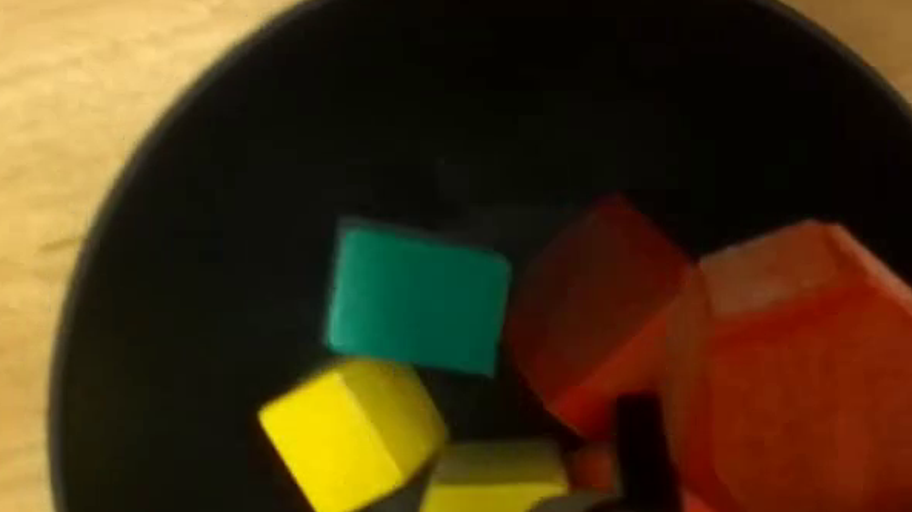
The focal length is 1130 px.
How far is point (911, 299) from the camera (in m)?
0.14
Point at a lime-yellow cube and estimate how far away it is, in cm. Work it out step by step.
Position in the image: (356, 429)
Edges: (291, 471), (425, 389)
Size in the image = sqrt((425 - 291)**2 + (471 - 389)**2) = 157 px
Physical size ~ 3.5 cm
Depth = focal length * physical size / size in the image = 1130 * 3.5 / 157 = 25.2 cm
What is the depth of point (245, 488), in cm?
23.8
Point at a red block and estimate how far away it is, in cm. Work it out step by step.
Position in the image: (602, 279)
Edges: (529, 384), (675, 246)
Size in the image = sqrt((675 - 529)**2 + (384 - 246)**2) = 201 px
Physical size ~ 4.0 cm
Depth = focal length * physical size / size in the image = 1130 * 4.0 / 201 = 22.5 cm
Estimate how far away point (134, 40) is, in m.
0.24
